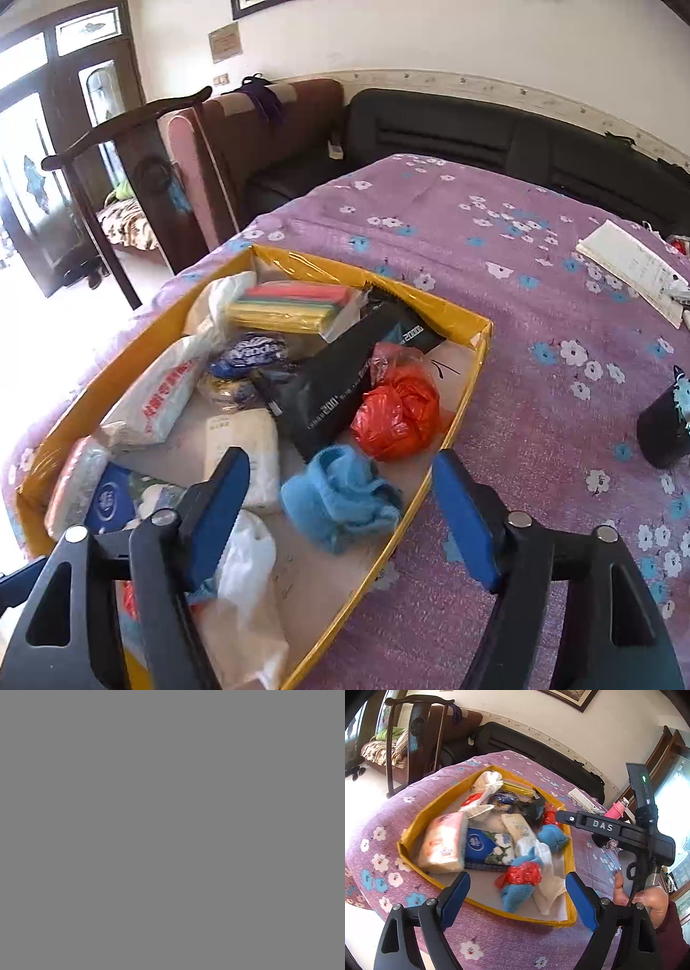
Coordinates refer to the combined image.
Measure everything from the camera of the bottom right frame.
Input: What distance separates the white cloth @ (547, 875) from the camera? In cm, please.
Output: Approximately 17.9 cm
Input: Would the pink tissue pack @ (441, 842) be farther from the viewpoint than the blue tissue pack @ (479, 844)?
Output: No
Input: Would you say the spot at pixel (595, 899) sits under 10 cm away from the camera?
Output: Yes
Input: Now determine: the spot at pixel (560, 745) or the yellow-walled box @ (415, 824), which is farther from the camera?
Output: The spot at pixel (560, 745)
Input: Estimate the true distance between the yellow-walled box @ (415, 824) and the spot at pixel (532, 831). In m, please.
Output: Approximately 0.202 m
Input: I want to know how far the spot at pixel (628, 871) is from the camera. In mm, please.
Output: Approximately 119 mm
